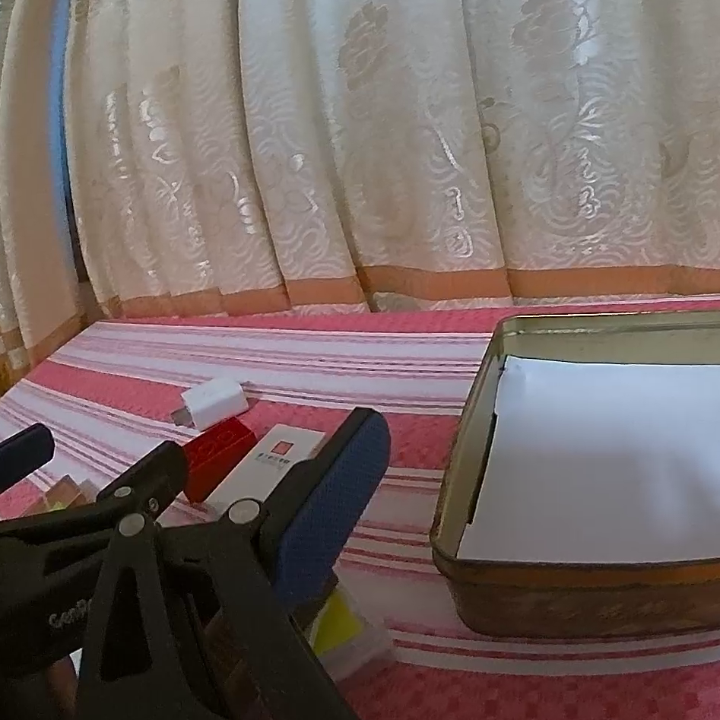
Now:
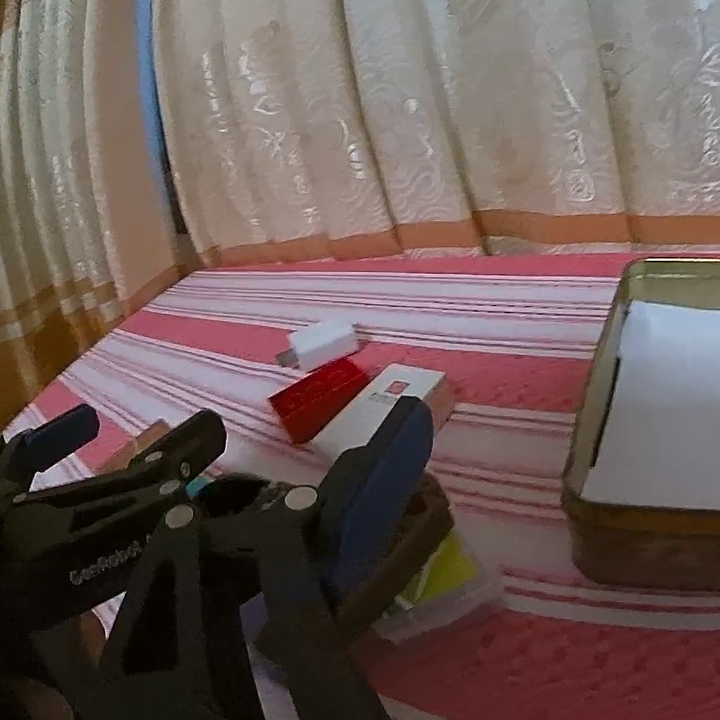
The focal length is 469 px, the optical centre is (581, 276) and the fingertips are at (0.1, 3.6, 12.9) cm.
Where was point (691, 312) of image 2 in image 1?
[567, 366]
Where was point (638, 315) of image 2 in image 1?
[513, 370]
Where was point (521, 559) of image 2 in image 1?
[407, 614]
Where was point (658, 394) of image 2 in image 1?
[535, 448]
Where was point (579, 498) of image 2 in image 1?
[447, 556]
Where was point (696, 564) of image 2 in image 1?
[573, 614]
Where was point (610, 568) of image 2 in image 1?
[490, 620]
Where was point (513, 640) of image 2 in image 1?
[406, 692]
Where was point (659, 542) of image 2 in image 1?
[529, 595]
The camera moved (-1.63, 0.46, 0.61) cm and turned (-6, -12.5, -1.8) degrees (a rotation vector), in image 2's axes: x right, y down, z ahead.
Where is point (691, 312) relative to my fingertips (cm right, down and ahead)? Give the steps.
Match in image 1: (567, 366)
Lens distortion: too large to triangulate
Depth ≈ 30.9 cm
Right of the camera ≈ 7.4 cm
Down from the camera ≈ 2.4 cm
Offset = (right, down, depth) − fingertips = (7.4, 2.4, 30.9) − (0.1, 3.6, 12.9) = (7.3, -1.2, 18.0) cm
Between the fingers? no
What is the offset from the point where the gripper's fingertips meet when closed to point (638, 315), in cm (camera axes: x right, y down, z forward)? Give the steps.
Match in image 1: (513, 370)
Lens distortion: too large to triangulate
Depth ≈ 31.0 cm
Right of the camera = (x − centre x) × depth / focal length = (638 − 581) × 31.0 / 469 = 3.8 cm
Down from the camera = (y − centre y) × depth / focal length = (315 − 276) × 31.0 / 469 = 2.6 cm
Offset = (right, down, depth) − fingertips = (3.8, 2.6, 31.0) − (0.1, 3.6, 12.9) = (3.7, -1.0, 18.1) cm
Between the fingers? no
